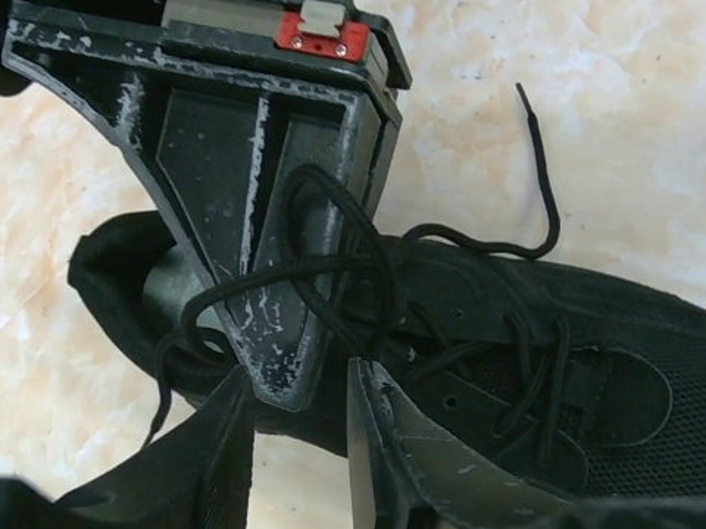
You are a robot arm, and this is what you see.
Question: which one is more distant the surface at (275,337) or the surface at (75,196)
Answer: surface at (75,196)

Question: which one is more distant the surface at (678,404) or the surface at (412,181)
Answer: surface at (412,181)

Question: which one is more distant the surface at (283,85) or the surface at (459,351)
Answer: surface at (459,351)

